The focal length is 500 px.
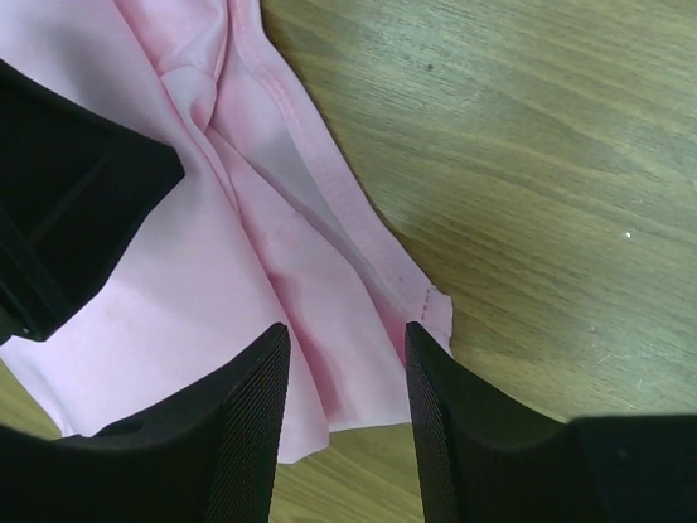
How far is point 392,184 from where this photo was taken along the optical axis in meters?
0.179

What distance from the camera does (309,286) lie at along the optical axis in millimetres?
191

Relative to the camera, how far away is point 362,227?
0.185 m

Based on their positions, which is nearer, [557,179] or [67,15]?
[557,179]

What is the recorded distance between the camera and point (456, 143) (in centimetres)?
16.8

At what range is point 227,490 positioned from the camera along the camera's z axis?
8.0 centimetres

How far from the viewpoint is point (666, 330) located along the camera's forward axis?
6.28 inches

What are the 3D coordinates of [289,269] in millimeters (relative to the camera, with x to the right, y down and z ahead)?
(-23, 3, 193)

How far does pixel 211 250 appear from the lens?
0.190m

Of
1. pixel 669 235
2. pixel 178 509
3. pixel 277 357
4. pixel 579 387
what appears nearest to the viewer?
pixel 178 509

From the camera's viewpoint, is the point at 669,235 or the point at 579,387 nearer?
the point at 669,235

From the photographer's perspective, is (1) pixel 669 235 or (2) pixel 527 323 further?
(2) pixel 527 323

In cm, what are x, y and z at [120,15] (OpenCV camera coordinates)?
(-8.4, -9.0, 18.5)

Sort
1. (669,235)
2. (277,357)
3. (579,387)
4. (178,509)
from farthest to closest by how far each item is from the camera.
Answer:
1. (579,387)
2. (669,235)
3. (277,357)
4. (178,509)

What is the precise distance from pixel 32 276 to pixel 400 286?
114 millimetres

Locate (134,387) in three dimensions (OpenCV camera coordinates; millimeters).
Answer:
(-97, 57, 226)

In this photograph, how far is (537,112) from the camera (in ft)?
0.512

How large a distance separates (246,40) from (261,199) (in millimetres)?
57

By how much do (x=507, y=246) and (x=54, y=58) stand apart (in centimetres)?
18.2

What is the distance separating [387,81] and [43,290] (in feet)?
0.397

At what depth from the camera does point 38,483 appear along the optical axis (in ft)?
0.133

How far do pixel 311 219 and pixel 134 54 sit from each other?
87 millimetres
